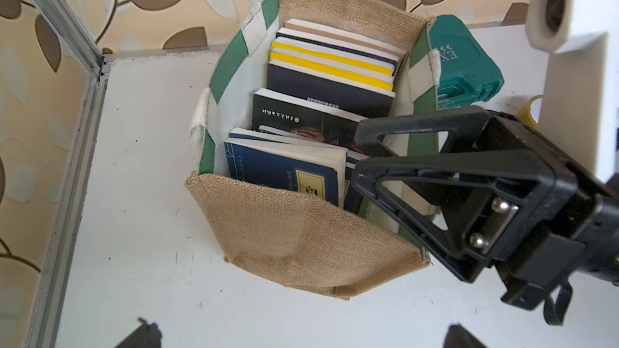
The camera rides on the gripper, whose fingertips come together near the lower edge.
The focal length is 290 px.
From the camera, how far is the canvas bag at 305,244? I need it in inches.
10.4 inches

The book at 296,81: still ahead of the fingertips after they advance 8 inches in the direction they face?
Yes

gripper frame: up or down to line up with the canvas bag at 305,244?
Down

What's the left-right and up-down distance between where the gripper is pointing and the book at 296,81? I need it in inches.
0.2 inches left, 1.3 inches up

